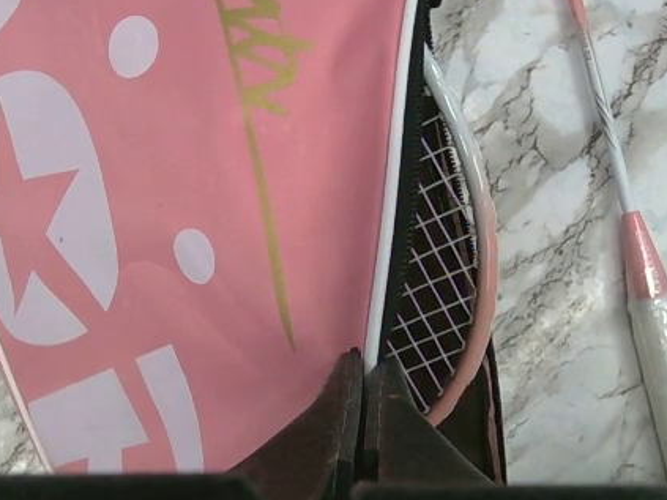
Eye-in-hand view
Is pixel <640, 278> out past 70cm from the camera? No
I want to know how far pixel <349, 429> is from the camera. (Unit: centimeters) 9.7cm
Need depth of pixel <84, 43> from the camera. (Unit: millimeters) 241mm
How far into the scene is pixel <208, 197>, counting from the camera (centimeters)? 20.9cm
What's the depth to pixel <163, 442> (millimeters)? 230mm
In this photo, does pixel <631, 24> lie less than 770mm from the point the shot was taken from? Yes
